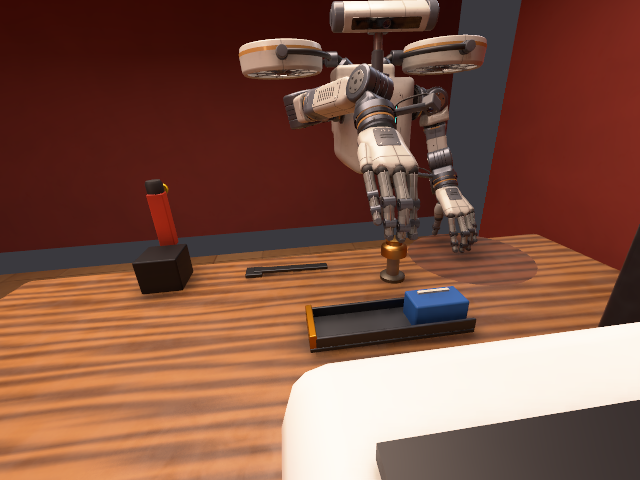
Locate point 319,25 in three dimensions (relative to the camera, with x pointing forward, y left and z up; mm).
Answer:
(2723, 5, 2015)

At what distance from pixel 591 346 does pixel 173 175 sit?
343.8cm

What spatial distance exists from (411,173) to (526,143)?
7.317 ft

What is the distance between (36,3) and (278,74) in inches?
115.42

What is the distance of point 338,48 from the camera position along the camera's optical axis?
281.3 centimetres

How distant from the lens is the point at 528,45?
197.5 cm

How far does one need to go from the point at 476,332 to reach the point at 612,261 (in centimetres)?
171.2

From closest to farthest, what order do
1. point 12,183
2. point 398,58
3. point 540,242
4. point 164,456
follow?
point 164,456 < point 540,242 < point 398,58 < point 12,183

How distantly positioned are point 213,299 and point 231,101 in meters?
2.779

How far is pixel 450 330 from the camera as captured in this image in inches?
19.02

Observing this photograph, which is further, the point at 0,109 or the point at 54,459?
the point at 0,109

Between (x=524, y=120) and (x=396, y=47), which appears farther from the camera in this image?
(x=396, y=47)

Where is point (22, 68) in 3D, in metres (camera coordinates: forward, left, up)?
(2.562, 2.630, 1.516)

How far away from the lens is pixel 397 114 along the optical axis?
0.466m

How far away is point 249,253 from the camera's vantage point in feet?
9.344

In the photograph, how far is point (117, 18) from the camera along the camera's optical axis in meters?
2.516

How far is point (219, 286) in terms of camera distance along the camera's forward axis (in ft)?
2.184

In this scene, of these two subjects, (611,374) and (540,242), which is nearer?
(611,374)

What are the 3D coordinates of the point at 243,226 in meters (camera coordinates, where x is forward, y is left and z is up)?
(3.369, 0.889, 0.157)

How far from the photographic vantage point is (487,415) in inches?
5.14

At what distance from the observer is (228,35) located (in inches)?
104.82

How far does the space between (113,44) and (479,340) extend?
3.531 m

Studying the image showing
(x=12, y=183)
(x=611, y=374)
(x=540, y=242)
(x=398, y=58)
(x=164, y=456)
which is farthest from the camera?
(x=12, y=183)
